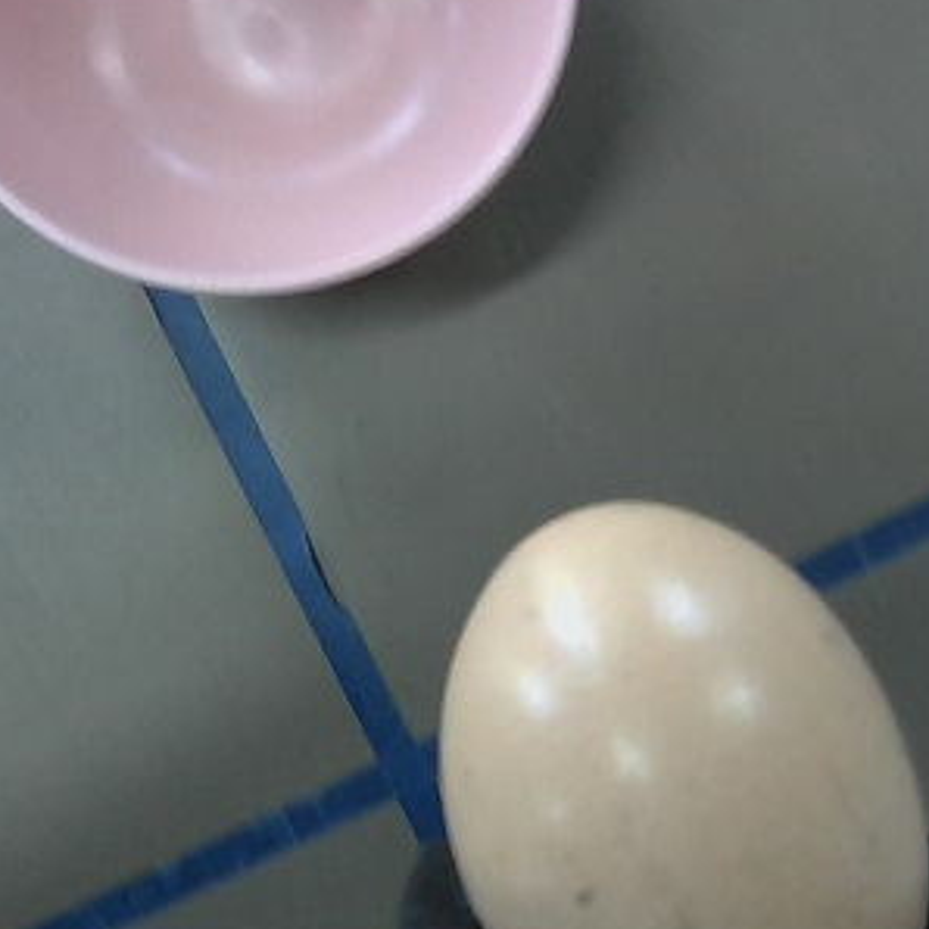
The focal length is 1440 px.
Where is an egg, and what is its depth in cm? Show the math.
Location: (681, 793)
Edge pixels: (471, 900), (892, 720)
Span in pixels = sqrt((892 - 471)**2 + (900 - 720)**2) = 458 px
Physical span ~ 4.5 cm
Distance = focal length * physical span / span in pixels = 1440 * 4.5 / 458 = 14.1 cm
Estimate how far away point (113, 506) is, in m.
0.337
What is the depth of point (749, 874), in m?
0.129
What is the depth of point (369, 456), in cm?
33.9
